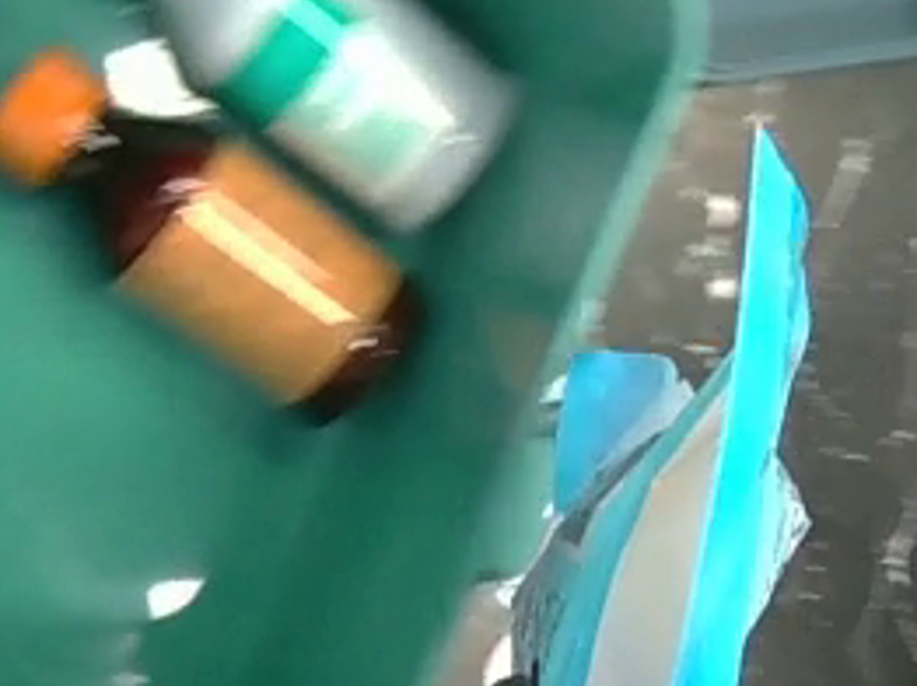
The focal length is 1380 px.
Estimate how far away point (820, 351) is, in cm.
41.8
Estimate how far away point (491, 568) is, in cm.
25.9
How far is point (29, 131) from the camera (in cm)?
29.0
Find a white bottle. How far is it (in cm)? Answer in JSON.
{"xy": [281, 22], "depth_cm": 29.5}
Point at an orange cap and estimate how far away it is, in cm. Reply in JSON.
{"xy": [33, 127], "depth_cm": 29.0}
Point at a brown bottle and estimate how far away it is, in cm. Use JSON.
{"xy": [211, 232], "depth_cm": 29.8}
